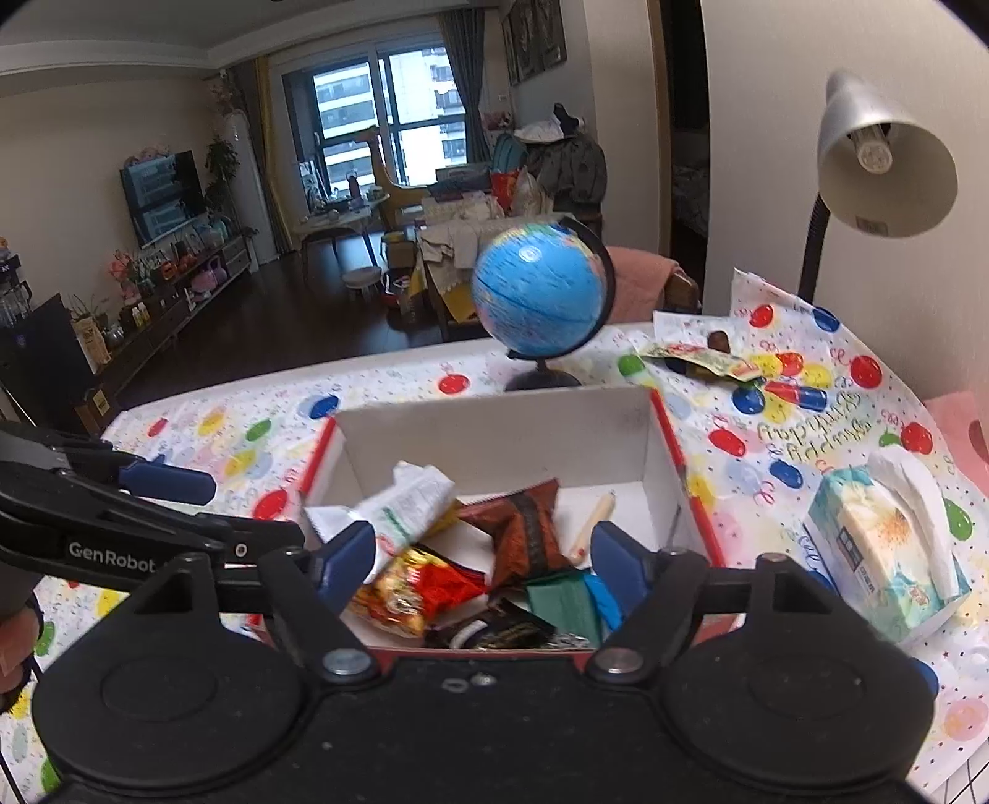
Of the blue globe and the tissue pack, the one nearer the lens is the tissue pack.
The real-world width of the blue globe is close to 13 cm.
Going straight from the brown packet at (517, 520) to the blue globe at (537, 280) covers 22 cm.
